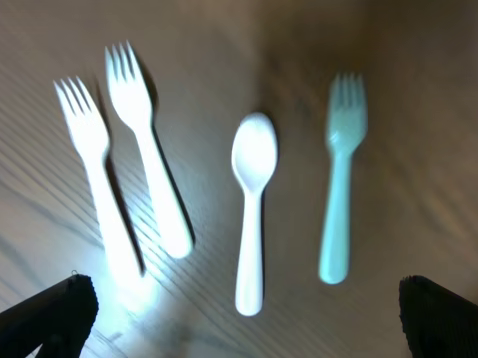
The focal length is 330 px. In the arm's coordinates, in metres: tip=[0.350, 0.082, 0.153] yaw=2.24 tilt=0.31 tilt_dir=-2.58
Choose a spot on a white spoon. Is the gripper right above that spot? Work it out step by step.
White spoon: at (254, 152)
Going straight down, the gripper lands at: (234, 191)
Gap right in the picture ≈ 0.014 m
Gap up in the picture ≈ 0.031 m
Picture right, in the arm's axes = (cos(yaw), sin(yaw)) = (cos(2.24), sin(2.24)) = (-0.620, 0.784)
Picture up, in the arm's axes = (-sin(yaw), cos(yaw)) = (-0.784, -0.620)
Move = gap right * picture right + gap up * picture up = 0.014 * (-0.620, 0.784) + 0.031 * (-0.784, -0.620) = (-0.033, -0.008) m
Goal = tip + move = (0.350, 0.082) + (-0.033, -0.008) = (0.317, 0.074) m
Length of the move = sqrt((-0.033)^2 + (-0.008)^2) = 0.034 m
Lined up (within 0.02 m)? 0.034 >= 0.02, so no
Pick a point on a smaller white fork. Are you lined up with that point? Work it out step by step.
Smaller white fork: at (87, 128)
Going straight down, the gripper lands at: (234, 191)
Gap right in the picture ≈ -0.109 m
Gap up in the picture ≈ 0.048 m
Picture right, in the arm's axes = (cos(yaw), sin(yaw)) = (cos(2.24), sin(2.24)) = (-0.620, 0.784)
Picture up, in the arm's axes = (-sin(yaw), cos(yaw)) = (-0.784, -0.620)
Move = gap right * picture right + gap up * picture up = -0.109 * (-0.620, 0.784) + 0.048 * (-0.784, -0.620) = (0.030, -0.115) m
Goal = tip + move = (0.350, 0.082) + (0.030, -0.115) = (0.380, -0.033) m
Length of the move = sqrt(0.030^2 + (-0.115)^2) = 0.119 m
Lined up (within 0.02 m)? 0.119 >= 0.02, so no
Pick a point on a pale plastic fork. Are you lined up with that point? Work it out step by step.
Pale plastic fork: at (125, 79)
Going straight down, the gripper lands at: (234, 191)
Gap right in the picture ≈ -0.078 m
Gap up in the picture ≈ 0.082 m
Picture right, in the arm's axes = (cos(yaw), sin(yaw)) = (cos(2.24), sin(2.24)) = (-0.620, 0.784)
Picture up, in the arm's axes = (-sin(yaw), cos(yaw)) = (-0.784, -0.620)
Move = gap right * picture right + gap up * picture up = -0.078 * (-0.620, 0.784) + 0.082 * (-0.784, -0.620) = (-0.016, -0.112) m
Goal = tip + move = (0.350, 0.082) + (-0.016, -0.112) = (0.334, -0.030) m
Length of the move = sqrt((-0.016)^2 + (-0.112)^2) = 0.113 m
Lined up (within 0.02 m)? 0.113 >= 0.02, so no
